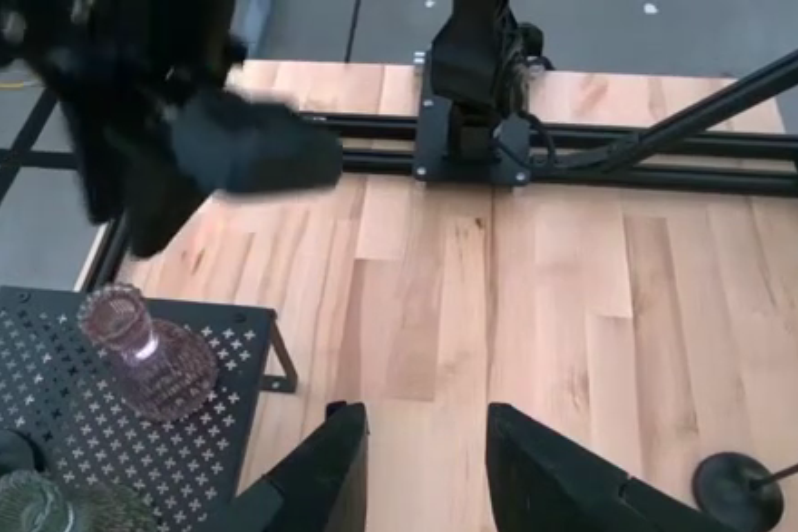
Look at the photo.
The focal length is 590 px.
Query: Should you shift left or right to be lined up with the black perforated metal rack at (31, 384)?
Result: The answer is left.
Query: If the hand keeps moving straight where it points, how far until the fingertips are level with the black perforated metal rack at (31, 384)?
Result: Approximately 10.9 inches.
